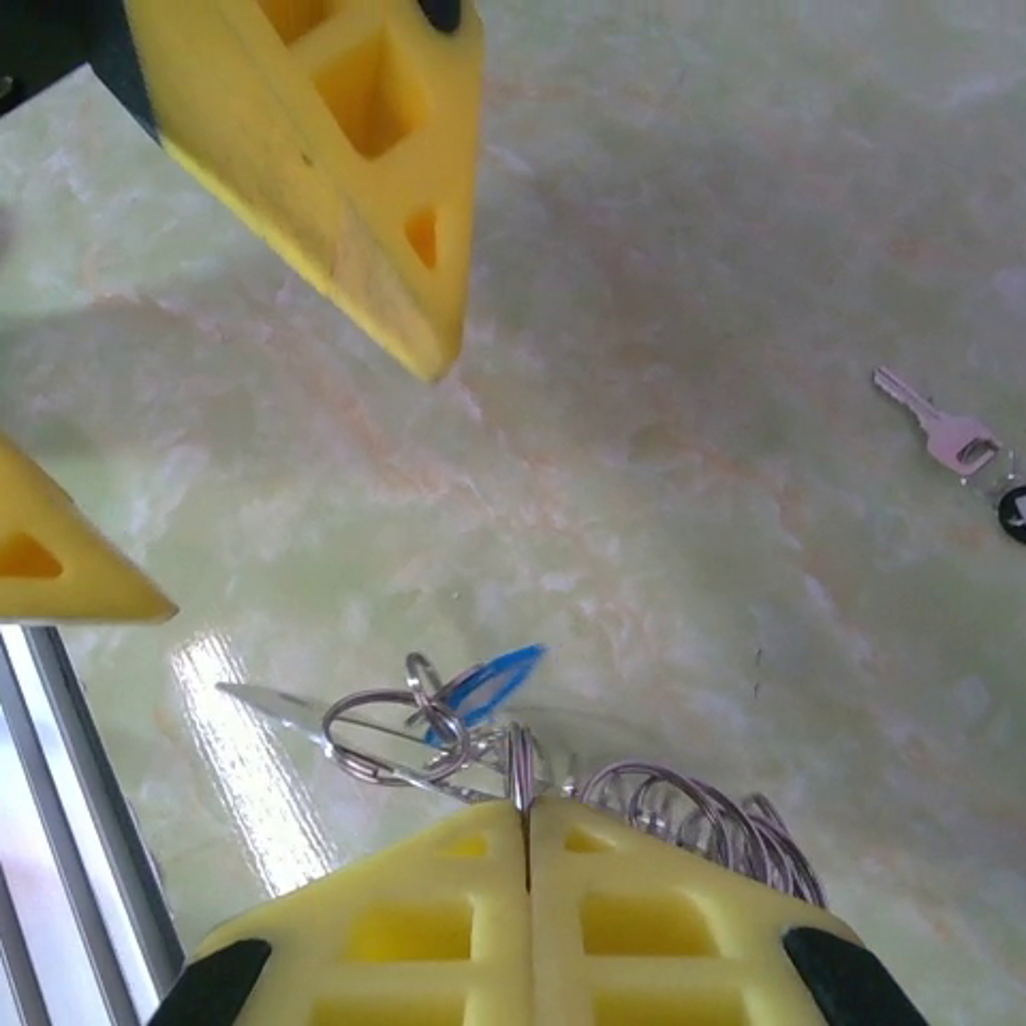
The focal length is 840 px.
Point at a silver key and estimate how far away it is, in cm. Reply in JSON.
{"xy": [962, 443], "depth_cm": 30.5}
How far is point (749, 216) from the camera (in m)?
0.351
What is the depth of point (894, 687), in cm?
28.4
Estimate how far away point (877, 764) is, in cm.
27.8
